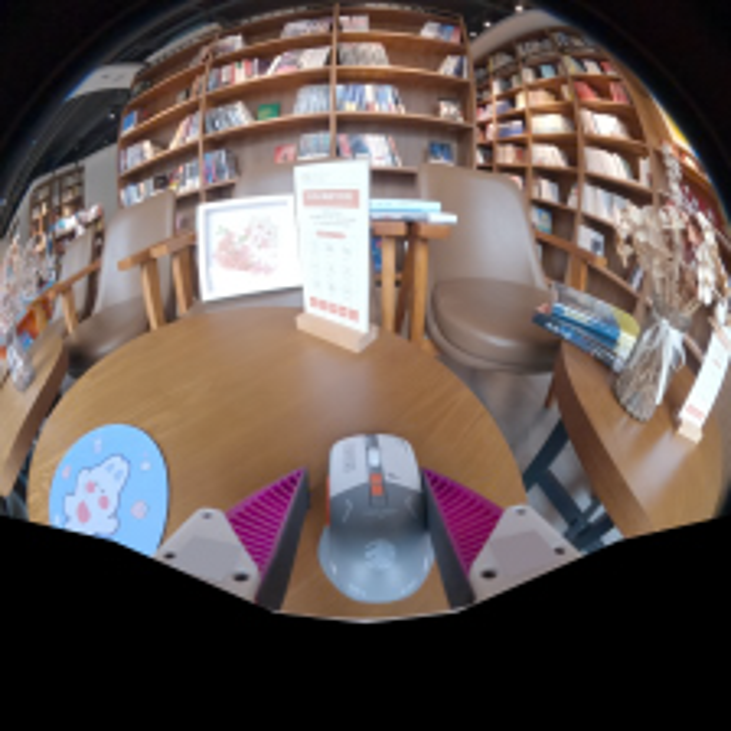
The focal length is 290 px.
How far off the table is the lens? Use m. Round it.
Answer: 0.19 m
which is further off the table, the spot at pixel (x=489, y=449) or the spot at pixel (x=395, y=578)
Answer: the spot at pixel (x=395, y=578)
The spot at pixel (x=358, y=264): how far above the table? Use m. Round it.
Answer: 0.10 m
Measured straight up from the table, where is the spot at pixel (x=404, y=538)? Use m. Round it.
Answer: 0.05 m
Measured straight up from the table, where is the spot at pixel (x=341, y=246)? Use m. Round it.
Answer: 0.12 m
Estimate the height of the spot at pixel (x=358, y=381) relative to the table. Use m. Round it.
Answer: 0.00 m
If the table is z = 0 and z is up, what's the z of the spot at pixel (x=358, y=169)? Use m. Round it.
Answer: 0.20 m
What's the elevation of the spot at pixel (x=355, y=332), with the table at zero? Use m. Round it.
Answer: 0.02 m
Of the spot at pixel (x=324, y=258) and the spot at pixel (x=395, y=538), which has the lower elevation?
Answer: the spot at pixel (x=395, y=538)
